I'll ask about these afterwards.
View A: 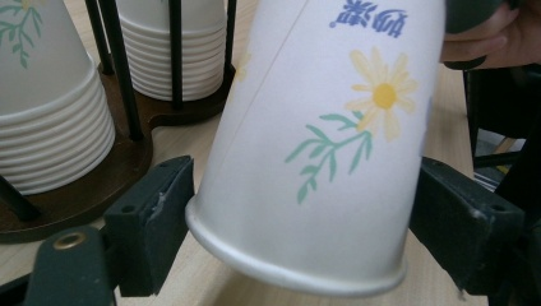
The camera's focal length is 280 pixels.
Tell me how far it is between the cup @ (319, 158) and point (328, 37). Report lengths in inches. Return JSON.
{"result_in": 1.1}

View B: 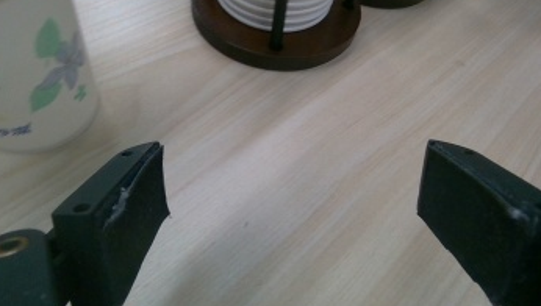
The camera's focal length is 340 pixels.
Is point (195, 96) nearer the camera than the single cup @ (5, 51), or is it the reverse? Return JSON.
{"result": "single cup @ (5, 51)"}

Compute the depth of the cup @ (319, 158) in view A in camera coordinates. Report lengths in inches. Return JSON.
{"result_in": 2.5}

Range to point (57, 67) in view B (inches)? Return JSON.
{"result_in": 4.7}

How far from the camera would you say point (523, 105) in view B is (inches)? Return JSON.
{"result_in": 8.2}

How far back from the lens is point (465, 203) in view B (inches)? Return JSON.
{"result_in": 3.1}

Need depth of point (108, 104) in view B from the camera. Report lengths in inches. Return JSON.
{"result_in": 6.5}

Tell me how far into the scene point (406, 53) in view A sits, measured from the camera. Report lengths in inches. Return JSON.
{"result_in": 2.5}

